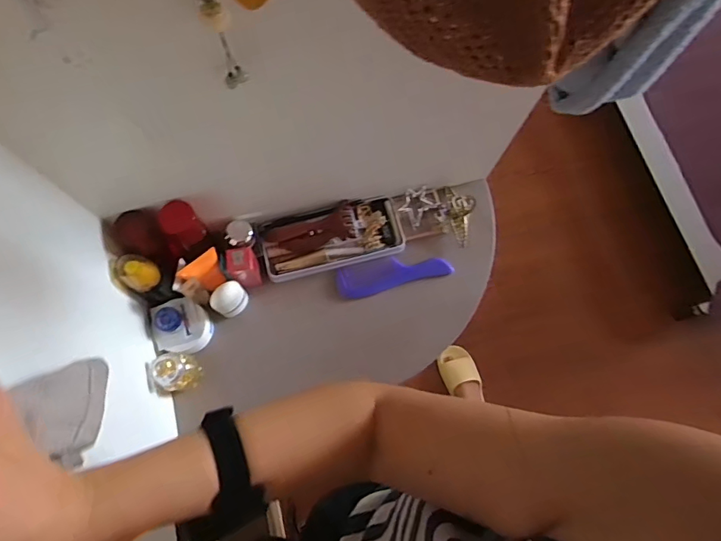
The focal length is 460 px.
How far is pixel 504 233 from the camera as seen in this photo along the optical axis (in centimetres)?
207.2

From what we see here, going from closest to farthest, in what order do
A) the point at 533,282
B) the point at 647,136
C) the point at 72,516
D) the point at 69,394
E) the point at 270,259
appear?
the point at 72,516
the point at 69,394
the point at 270,259
the point at 647,136
the point at 533,282

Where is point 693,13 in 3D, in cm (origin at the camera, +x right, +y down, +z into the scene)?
(21.6, -16.7, 30.4)

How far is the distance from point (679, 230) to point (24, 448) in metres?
1.676

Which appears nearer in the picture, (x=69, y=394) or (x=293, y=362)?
(x=69, y=394)

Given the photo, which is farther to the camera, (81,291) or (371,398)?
(81,291)

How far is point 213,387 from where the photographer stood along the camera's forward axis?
2.317ft

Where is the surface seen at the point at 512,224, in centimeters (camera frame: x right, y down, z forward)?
(66.7, -20.0, 203.8)

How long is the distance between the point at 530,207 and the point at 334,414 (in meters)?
1.777

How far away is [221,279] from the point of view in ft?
2.284

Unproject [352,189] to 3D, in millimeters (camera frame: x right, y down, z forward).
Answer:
(-15, -145, 824)

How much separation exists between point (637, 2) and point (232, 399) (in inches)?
26.82

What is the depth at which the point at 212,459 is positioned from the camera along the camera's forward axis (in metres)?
0.321

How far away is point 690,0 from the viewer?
0.282 meters

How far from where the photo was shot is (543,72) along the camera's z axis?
226mm

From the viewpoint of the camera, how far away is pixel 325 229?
2.397ft

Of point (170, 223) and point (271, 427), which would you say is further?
point (170, 223)

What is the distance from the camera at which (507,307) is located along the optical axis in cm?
220.6

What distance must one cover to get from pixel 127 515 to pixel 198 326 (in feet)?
1.324

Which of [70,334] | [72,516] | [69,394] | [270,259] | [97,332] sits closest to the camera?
[72,516]

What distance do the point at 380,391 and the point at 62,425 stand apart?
0.777 ft

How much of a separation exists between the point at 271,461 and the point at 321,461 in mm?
38

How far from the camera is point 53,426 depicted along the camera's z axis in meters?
0.320
